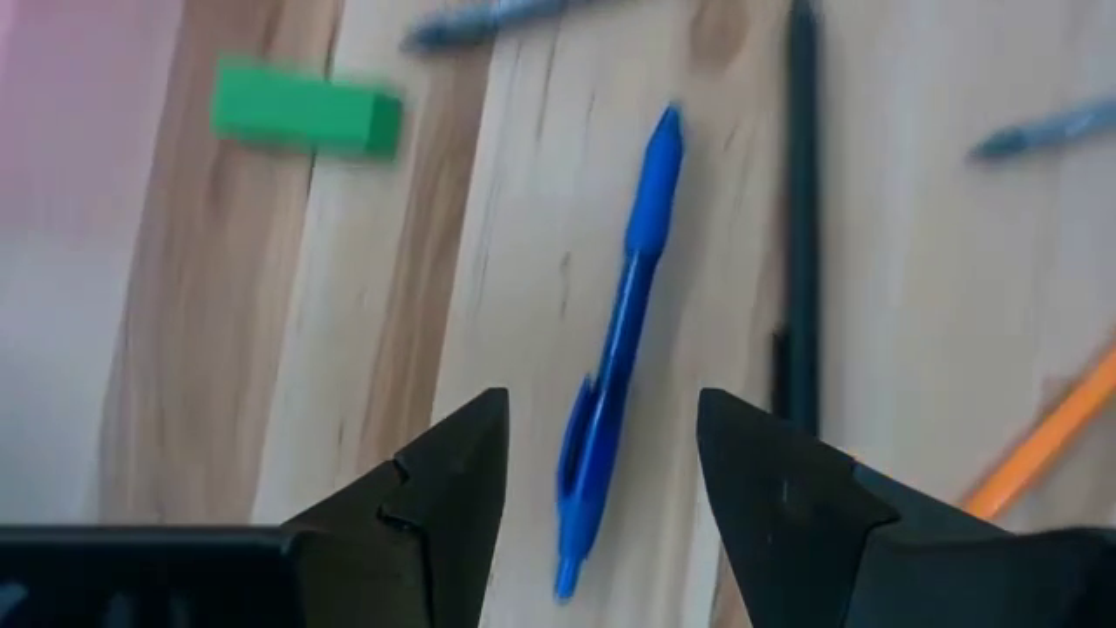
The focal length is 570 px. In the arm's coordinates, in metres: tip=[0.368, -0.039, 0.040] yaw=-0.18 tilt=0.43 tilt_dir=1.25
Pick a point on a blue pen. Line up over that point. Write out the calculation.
Blue pen: pixel (614, 356)
Spot straight below the gripper: (587, 400)
Offset right in the picture ~ 0.008 m
Offset up in the picture ~ 0.012 m
Picture right, in the arm's axes = (cos(yaw), sin(yaw)) = (cos(-0.18), sin(-0.18)) = (0.984, -0.179)
Picture up, in the arm's axes = (-sin(yaw), cos(yaw)) = (0.179, 0.984)
Move = offset right * picture right + offset up * picture up = 0.008 * (0.984, -0.179) + 0.012 * (0.179, 0.984) = (0.010, 0.010) m
Target = tip + move = (0.368, -0.039) + (0.010, 0.010) = (0.378, -0.029) m
Distance to move = sqrt(0.010**2 + 0.010**2) = 0.014 m
Lined up before the move (within 0.02 m)? 0.014 < 0.02, so yes
